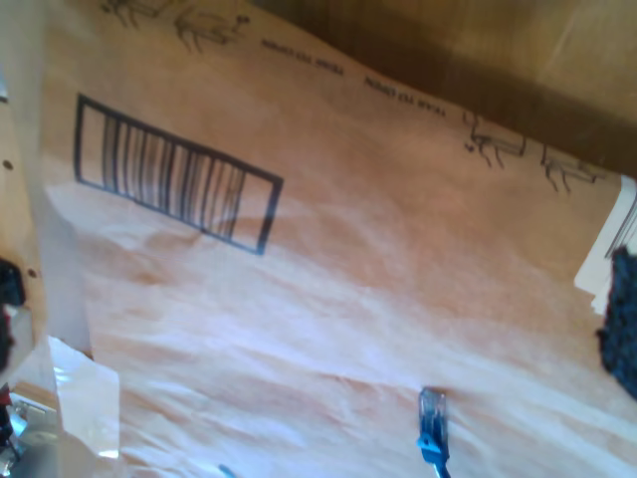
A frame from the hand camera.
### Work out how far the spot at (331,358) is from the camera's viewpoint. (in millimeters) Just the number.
289

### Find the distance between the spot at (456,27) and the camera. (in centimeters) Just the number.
21.7

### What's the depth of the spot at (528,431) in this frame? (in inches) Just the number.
10.9

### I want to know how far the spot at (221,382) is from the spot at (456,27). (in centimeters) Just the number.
22.8

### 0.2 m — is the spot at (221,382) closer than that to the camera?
no

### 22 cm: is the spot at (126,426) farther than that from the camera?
yes

